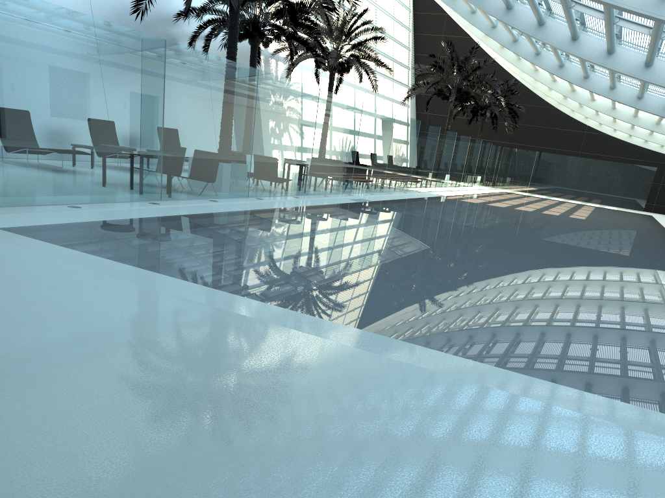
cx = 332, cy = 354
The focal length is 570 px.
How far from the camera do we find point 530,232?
14.6 metres

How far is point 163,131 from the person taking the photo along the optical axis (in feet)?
32.8

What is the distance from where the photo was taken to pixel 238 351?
12.9 feet

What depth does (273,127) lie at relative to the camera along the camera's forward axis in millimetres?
12968

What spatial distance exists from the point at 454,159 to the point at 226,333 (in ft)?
85.2

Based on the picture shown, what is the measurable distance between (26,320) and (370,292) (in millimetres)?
3465

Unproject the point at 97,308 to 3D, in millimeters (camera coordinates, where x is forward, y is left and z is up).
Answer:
(4349, 1808, 348)

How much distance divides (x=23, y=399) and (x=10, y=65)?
6460 mm

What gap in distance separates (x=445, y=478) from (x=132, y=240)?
564 centimetres

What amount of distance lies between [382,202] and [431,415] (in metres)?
14.4

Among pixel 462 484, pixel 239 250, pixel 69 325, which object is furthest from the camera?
pixel 239 250

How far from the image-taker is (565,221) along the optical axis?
779 inches

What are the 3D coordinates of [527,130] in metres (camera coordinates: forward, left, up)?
(37.73, -13.01, 14.96)

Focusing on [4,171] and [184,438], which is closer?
[184,438]

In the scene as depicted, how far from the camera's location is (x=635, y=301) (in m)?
7.85

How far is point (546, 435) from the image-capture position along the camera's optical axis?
3341 mm

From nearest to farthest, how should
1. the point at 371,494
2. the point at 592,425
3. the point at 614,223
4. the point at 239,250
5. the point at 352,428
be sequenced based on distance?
the point at 371,494, the point at 352,428, the point at 592,425, the point at 239,250, the point at 614,223

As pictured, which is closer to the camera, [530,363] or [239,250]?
[530,363]

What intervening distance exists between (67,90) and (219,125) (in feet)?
11.9

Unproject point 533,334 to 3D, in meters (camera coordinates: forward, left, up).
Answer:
(5.54, -1.97, 0.20)

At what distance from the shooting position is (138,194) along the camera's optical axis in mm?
9855

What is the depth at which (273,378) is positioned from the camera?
358 centimetres
